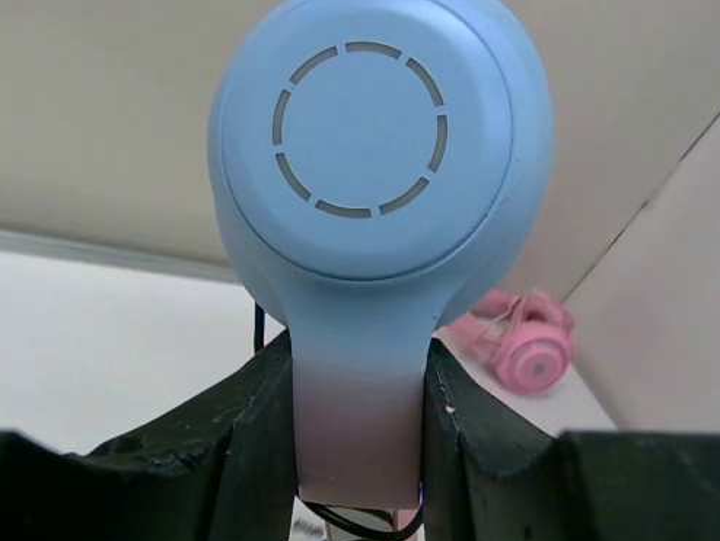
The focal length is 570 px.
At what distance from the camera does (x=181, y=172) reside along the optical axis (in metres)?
0.63

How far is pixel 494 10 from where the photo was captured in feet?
0.38

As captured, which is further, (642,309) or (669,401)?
(642,309)

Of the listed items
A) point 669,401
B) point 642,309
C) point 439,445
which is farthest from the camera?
point 642,309

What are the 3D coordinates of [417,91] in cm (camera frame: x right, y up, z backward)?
(1.1, 3.3, -10.7)

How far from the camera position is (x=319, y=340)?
118mm

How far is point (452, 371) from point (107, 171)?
577 mm

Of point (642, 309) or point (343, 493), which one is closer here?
point (343, 493)

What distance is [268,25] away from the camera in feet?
0.37

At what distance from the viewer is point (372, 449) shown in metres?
0.12

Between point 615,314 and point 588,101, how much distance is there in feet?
1.17

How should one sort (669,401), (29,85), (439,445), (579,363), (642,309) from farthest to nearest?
(579,363)
(642,309)
(669,401)
(29,85)
(439,445)

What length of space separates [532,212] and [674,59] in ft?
2.43

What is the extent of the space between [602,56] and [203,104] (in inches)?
18.36

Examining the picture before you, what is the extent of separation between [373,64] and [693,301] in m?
0.83

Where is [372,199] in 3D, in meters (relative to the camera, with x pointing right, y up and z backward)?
(0.002, 0.013, -0.108)

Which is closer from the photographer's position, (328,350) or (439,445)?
(439,445)

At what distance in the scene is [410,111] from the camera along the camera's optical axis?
0.351ft

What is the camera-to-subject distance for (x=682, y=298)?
0.80 m

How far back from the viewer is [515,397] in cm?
77.7

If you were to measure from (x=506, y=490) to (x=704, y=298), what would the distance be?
2.839ft

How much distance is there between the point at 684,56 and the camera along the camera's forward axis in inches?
27.88

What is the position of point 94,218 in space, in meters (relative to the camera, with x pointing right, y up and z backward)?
(-0.290, 0.057, -0.638)
